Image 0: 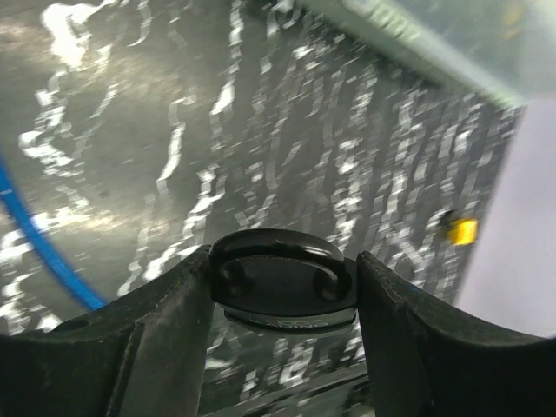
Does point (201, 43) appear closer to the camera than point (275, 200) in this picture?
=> Yep
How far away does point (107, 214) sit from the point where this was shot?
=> 29.8 cm
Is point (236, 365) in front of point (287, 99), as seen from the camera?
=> Nope
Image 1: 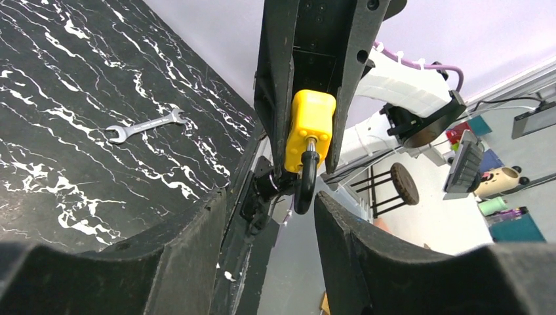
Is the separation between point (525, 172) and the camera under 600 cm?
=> Yep
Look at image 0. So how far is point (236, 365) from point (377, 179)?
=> 30.1 cm
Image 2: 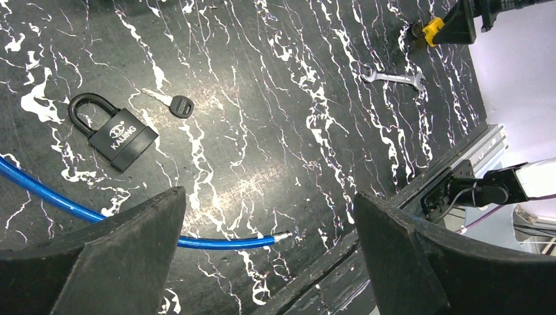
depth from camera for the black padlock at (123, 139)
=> 30.4 cm
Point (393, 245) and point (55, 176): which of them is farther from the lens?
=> Point (55, 176)
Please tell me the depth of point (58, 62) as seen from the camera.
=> 29.9 cm
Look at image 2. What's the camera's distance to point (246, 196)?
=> 40.1 cm
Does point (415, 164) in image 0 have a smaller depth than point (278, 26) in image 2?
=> Nope
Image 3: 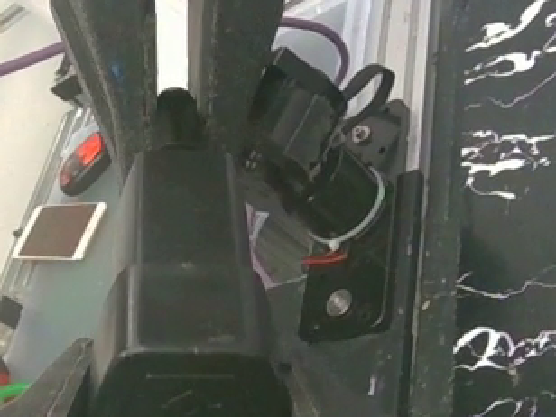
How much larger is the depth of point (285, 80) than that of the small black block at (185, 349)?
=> 39.1 cm
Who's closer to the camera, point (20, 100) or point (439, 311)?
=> Point (439, 311)
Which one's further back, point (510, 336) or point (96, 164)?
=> Point (96, 164)
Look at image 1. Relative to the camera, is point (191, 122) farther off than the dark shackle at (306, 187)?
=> Yep
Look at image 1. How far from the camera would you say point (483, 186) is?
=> 259.6 cm
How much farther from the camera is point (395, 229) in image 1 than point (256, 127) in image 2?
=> 232.1 cm
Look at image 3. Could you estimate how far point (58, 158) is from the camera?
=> 102.9 cm
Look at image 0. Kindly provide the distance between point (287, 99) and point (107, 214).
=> 20.0 cm
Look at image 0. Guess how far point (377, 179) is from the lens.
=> 51.3 cm
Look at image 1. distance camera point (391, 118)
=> 51.2 cm
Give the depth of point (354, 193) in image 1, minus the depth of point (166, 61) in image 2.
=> 74.3 cm
